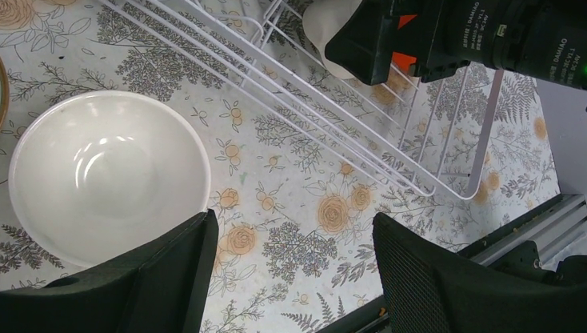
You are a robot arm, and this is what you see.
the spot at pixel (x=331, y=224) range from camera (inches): 14.4
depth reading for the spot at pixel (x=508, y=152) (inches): 21.3
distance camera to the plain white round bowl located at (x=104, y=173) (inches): 10.5
